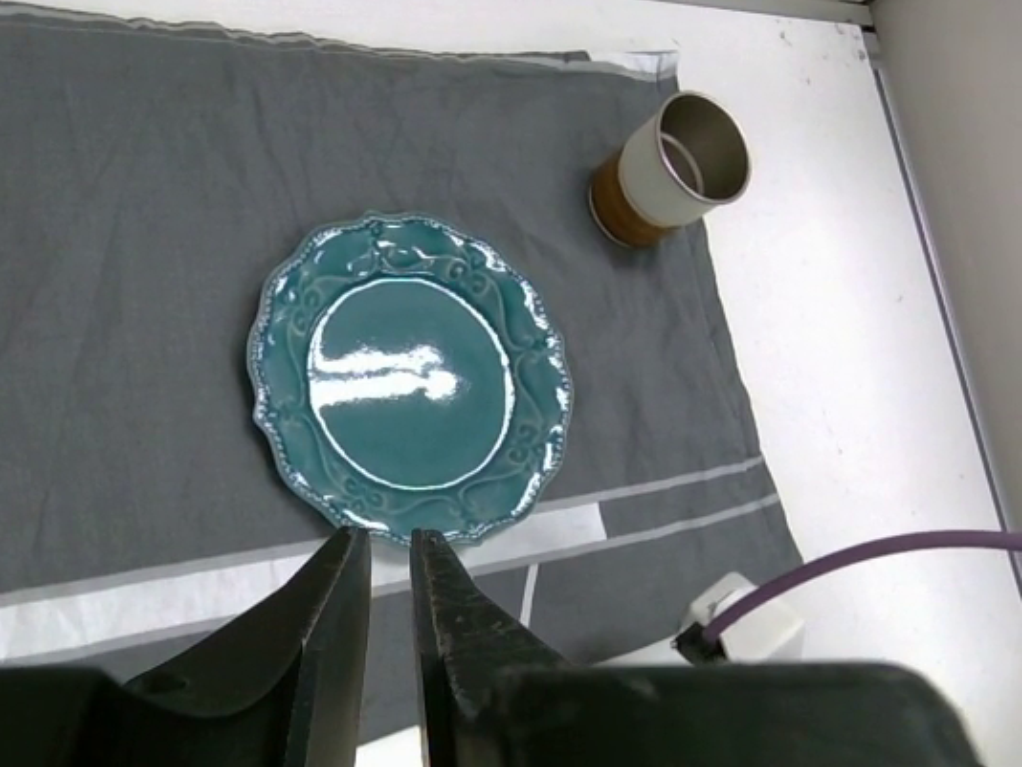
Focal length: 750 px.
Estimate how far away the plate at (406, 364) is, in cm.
46.4
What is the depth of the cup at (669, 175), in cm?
48.8
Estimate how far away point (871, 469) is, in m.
0.610
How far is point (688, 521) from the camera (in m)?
0.522
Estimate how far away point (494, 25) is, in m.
0.531
